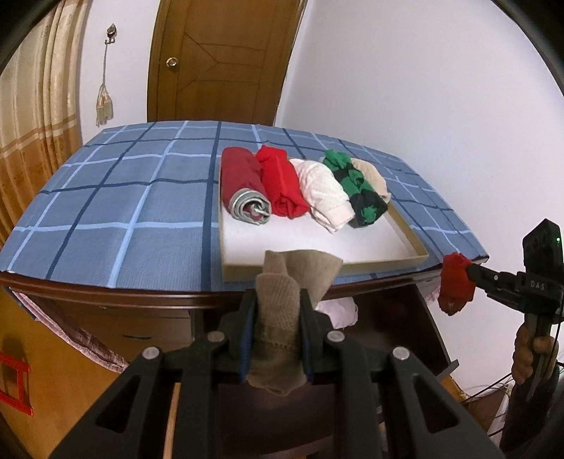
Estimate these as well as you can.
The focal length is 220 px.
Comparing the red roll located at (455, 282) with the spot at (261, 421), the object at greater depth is the spot at (261, 421).
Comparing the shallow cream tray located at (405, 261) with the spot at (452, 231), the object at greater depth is the spot at (452, 231).
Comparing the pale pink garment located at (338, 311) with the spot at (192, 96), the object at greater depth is the spot at (192, 96).
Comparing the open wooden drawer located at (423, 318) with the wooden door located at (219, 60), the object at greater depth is the wooden door.
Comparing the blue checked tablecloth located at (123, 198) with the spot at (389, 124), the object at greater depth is the spot at (389, 124).
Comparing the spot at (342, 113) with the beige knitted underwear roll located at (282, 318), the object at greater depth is the spot at (342, 113).
